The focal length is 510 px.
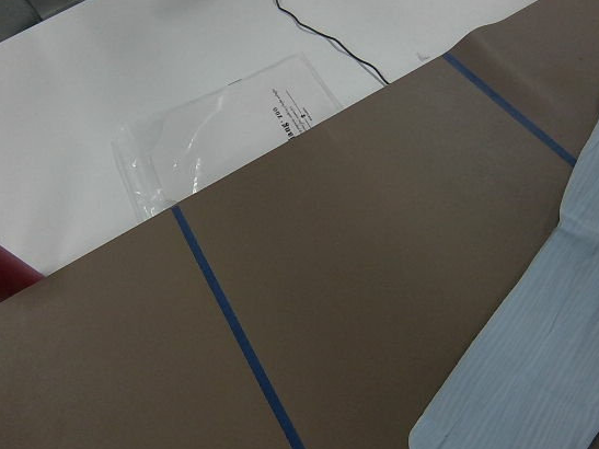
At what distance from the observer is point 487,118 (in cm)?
60.2

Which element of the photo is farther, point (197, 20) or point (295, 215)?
point (197, 20)

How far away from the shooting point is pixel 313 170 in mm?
611

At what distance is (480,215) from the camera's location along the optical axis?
21.27 inches

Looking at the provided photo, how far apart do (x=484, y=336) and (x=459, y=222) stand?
0.414 feet

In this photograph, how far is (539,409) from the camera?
1.425ft

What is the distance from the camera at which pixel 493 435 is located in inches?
16.98

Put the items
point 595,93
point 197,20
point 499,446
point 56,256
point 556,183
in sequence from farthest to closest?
point 197,20 > point 56,256 > point 595,93 > point 556,183 > point 499,446

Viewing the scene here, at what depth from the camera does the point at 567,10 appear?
26.30 inches

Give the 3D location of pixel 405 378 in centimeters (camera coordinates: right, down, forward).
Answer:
(9.8, 14.2, 47.0)

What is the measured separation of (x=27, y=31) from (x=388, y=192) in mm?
888

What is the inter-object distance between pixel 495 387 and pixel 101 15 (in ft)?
3.27

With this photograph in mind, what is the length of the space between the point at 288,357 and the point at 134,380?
6.24 inches

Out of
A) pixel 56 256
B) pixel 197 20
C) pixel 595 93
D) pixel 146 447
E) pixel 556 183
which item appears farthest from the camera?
pixel 197 20

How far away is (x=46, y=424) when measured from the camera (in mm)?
511

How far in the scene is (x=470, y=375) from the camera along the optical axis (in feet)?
1.51

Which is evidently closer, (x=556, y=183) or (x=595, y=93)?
(x=556, y=183)

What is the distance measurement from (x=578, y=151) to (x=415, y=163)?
0.18m

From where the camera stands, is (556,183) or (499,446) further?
(556,183)

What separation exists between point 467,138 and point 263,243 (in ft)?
0.88

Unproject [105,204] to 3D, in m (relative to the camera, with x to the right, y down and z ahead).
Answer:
(-0.294, -0.031, 0.781)

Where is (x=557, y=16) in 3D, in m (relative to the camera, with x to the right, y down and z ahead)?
(0.343, -0.276, 0.664)

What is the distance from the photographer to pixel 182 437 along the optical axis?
481mm
